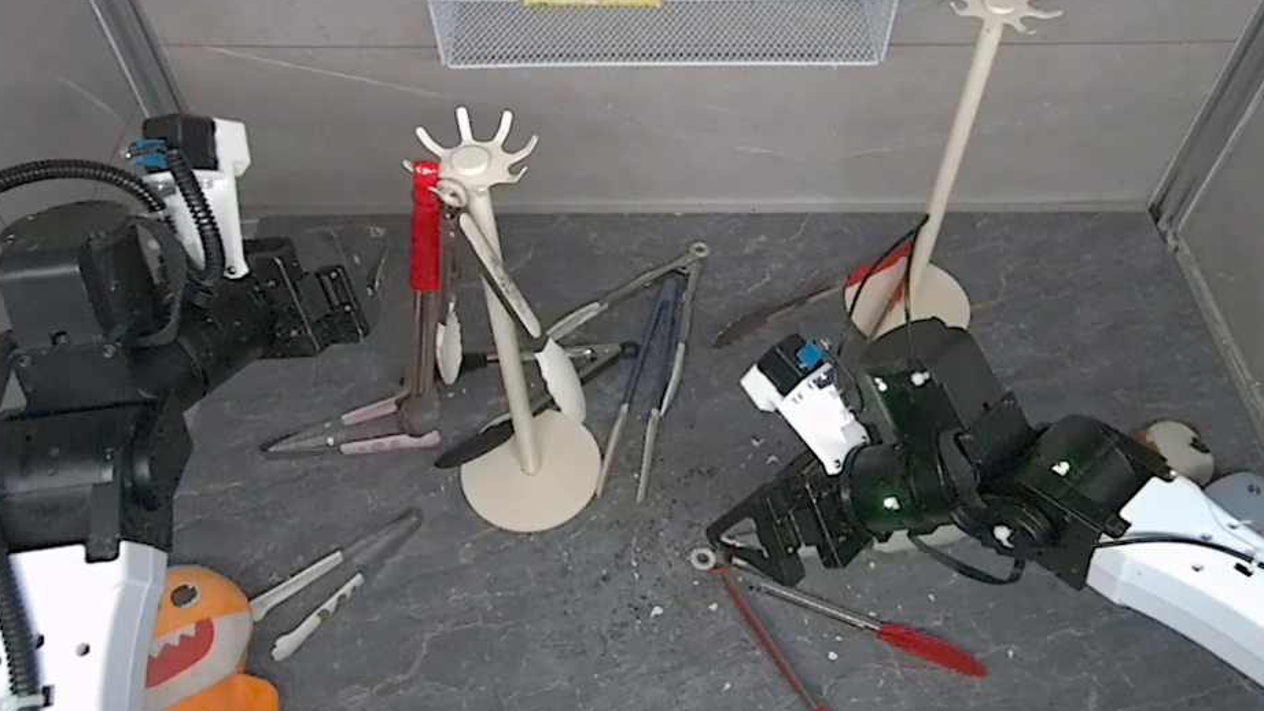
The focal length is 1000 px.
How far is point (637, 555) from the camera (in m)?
0.948
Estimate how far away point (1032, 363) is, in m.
1.095
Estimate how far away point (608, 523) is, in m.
0.970
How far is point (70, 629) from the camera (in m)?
0.407
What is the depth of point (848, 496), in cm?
65.3
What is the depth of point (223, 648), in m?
0.821
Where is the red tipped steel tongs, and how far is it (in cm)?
(925, 647), 90.9 cm
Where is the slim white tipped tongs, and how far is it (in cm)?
(262, 603), 90.6 cm
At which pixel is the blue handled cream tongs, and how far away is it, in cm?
(674, 319), 111.9 cm
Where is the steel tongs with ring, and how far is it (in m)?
(696, 251), 1.176 m
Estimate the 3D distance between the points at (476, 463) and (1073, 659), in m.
0.582
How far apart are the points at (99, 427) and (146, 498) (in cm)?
3.7
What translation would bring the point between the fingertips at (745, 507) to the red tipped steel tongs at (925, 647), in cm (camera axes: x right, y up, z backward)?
18.0, -16.1, -16.3
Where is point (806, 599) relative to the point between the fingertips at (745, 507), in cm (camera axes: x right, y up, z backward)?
7.2, -11.7, -16.2
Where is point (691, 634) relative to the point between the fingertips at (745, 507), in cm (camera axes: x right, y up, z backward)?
-3.3, -14.7, -15.5
